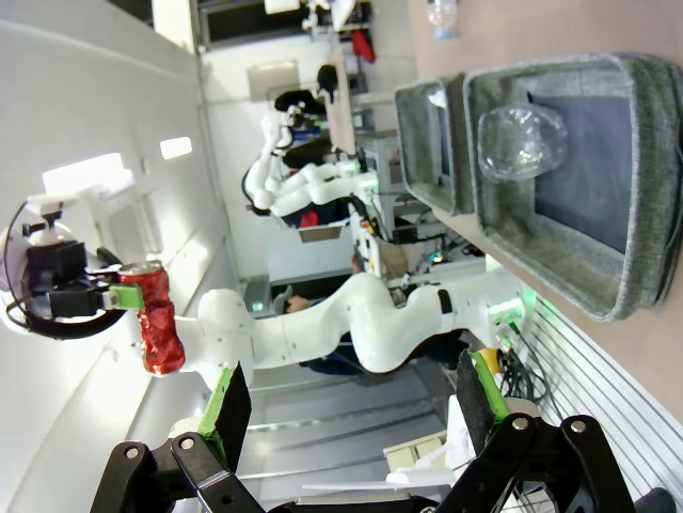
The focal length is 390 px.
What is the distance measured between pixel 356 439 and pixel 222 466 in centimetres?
404.6

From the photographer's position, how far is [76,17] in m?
1.949

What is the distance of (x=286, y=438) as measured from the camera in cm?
378.9

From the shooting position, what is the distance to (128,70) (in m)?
2.896

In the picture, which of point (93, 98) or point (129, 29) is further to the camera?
point (129, 29)

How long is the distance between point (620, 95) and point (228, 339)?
73.2cm

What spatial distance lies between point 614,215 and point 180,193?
4.319 m

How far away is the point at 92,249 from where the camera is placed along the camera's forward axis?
2142mm

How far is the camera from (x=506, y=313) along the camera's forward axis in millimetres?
812

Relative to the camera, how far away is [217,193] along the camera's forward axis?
5.611 m

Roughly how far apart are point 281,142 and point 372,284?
1.650m

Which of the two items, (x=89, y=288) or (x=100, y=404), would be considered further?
(x=100, y=404)

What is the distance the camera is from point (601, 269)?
356mm

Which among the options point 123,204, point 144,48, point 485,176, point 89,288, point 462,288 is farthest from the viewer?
point 144,48

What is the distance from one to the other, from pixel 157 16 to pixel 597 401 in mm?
6379

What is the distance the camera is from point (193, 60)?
4988mm

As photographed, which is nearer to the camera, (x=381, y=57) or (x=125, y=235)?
(x=125, y=235)

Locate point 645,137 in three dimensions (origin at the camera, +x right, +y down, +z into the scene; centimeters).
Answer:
(21.5, -9.2, 20.3)

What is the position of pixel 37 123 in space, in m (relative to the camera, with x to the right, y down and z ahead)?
(-1.774, -0.845, 1.676)

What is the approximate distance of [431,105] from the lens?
29.94 inches

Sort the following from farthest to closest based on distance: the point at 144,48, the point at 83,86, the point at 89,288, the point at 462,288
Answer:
the point at 144,48 > the point at 83,86 > the point at 462,288 > the point at 89,288

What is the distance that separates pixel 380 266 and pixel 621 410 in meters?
1.885

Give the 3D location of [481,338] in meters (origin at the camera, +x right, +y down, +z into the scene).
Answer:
(0.334, 0.166, 0.871)
